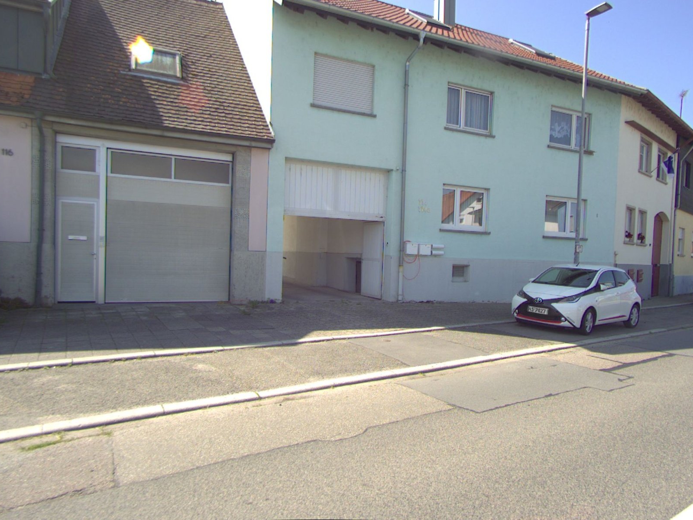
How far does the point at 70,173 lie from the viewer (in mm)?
8980

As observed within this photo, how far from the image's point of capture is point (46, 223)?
28.4 feet

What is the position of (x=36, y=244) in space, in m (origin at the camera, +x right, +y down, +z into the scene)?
(-6.35, -0.31, 8.41)

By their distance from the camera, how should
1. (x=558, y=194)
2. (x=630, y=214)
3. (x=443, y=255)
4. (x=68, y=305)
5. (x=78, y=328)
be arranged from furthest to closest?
(x=630, y=214) → (x=558, y=194) → (x=443, y=255) → (x=68, y=305) → (x=78, y=328)

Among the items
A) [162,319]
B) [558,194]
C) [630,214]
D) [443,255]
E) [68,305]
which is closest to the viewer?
[162,319]

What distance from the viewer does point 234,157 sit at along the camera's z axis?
33.3 feet

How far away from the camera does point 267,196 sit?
10.5 metres

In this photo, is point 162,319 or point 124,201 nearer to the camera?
point 162,319

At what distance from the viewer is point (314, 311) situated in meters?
9.22

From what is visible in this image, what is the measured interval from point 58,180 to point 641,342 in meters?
12.5

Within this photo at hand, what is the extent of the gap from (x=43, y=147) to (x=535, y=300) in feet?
35.8

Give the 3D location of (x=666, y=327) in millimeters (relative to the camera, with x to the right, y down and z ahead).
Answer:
(7856, 1592, 10919)

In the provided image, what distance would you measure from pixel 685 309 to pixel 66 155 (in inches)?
724

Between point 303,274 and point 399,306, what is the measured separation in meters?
5.80

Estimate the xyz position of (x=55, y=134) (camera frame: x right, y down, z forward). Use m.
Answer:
(-6.21, -2.57, 8.80)

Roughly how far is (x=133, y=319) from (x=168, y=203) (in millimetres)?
3377

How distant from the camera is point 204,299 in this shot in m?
10.0

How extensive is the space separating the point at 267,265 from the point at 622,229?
48.3 ft

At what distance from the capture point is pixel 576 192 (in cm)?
1286

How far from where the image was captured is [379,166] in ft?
39.9

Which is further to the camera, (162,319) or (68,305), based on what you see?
(68,305)

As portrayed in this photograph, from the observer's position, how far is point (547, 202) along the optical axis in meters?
15.4

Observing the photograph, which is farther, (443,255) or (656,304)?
(656,304)
